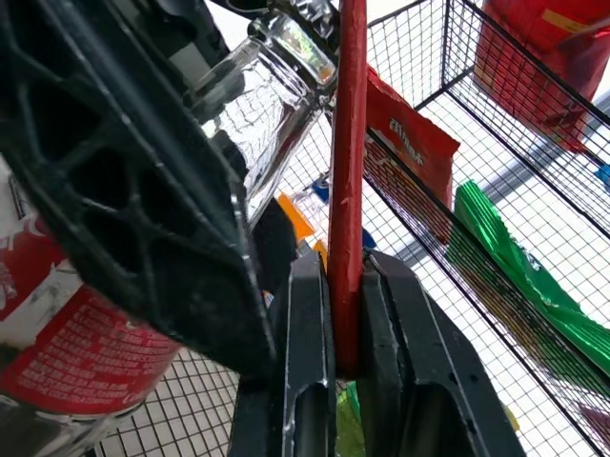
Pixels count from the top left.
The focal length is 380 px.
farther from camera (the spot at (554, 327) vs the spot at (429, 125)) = The spot at (429, 125)
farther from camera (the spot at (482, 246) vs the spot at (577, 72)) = The spot at (577, 72)
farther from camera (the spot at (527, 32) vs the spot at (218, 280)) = The spot at (527, 32)
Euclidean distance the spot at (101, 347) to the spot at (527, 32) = 379 millimeters
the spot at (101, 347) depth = 83 millimeters
